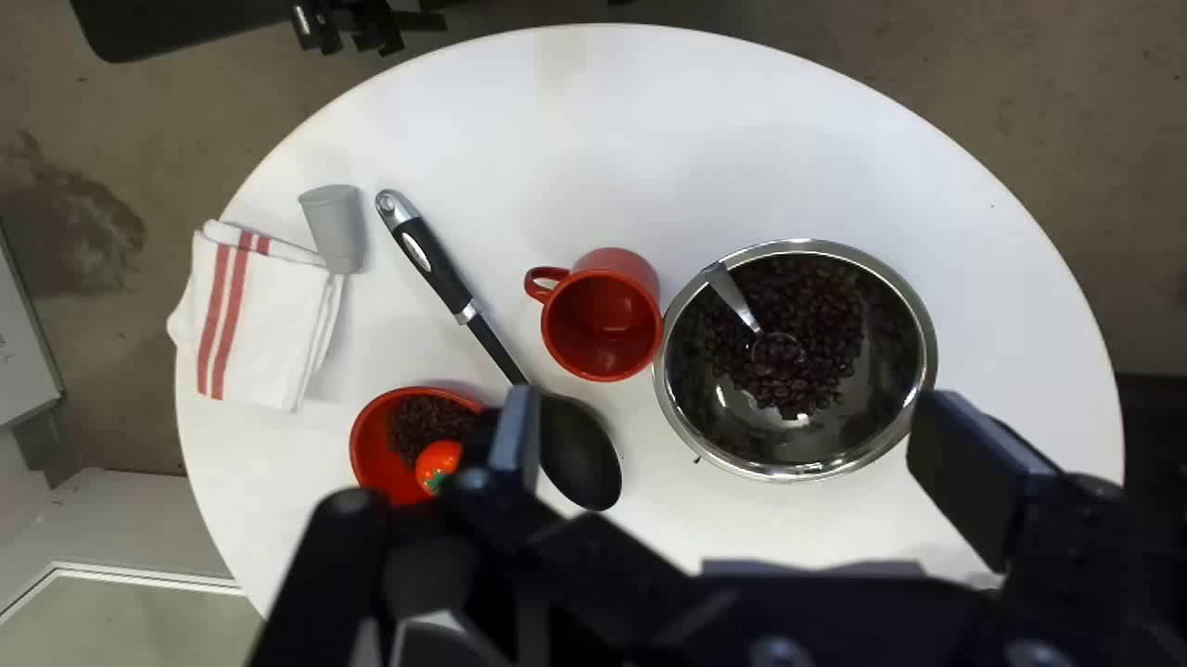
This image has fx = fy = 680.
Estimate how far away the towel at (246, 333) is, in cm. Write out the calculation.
Actual size ~ 15.7 cm
Edges: (227, 399), (276, 239)
Size in the image = sqrt((276 - 227)**2 + (399 - 239)**2) = 167 px
Distance = focal length * actual size / size in the image = 680 * 15.7 / 167 = 63.9 cm
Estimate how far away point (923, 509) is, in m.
0.622
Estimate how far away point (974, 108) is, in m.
1.170
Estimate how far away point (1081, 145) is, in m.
1.169
